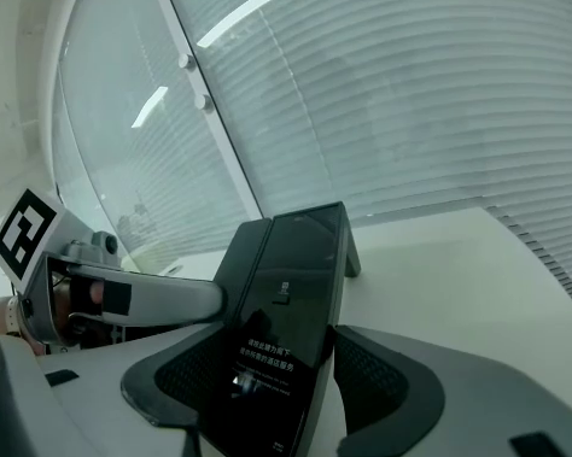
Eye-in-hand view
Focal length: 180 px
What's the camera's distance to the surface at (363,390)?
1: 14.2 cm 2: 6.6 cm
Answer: 2
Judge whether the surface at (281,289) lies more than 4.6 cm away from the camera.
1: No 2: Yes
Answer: 2
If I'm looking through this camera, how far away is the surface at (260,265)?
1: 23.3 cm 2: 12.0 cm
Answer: 2
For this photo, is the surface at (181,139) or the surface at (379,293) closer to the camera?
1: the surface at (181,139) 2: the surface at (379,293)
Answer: 2
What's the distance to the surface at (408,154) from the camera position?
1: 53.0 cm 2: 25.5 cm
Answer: 2
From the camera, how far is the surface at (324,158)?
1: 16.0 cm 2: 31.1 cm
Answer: 2
